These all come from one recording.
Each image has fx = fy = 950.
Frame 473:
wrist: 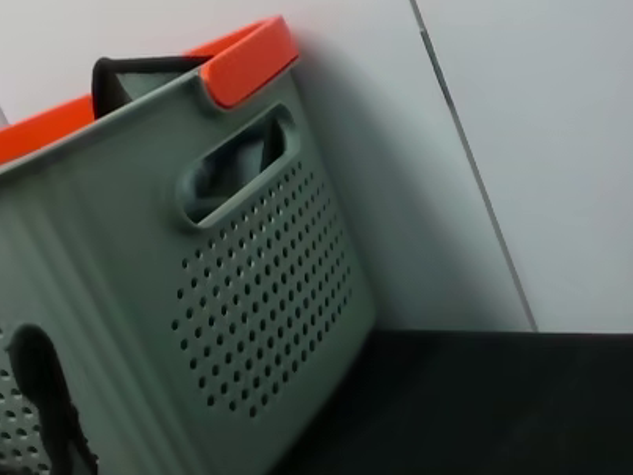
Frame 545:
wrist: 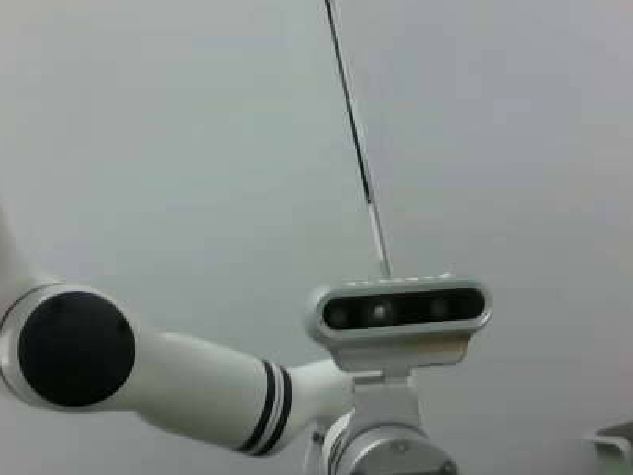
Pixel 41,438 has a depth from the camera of 69.6 centimetres.
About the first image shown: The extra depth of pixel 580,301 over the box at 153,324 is 9.7 centimetres.
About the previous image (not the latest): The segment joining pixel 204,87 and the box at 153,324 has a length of 10.8 centimetres.
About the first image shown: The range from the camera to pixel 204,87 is 42.6 centimetres.
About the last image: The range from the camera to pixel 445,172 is 74.3 centimetres.
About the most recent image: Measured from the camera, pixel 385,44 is 74.6 centimetres away.
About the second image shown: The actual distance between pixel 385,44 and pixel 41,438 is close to 39.5 centimetres.
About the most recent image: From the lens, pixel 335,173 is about 73.5 centimetres away.
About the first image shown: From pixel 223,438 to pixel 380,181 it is 18.2 centimetres.
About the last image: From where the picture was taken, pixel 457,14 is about 75.4 centimetres away.
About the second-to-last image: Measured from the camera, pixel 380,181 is 54.1 centimetres away.
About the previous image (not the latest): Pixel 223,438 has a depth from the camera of 43.3 centimetres.
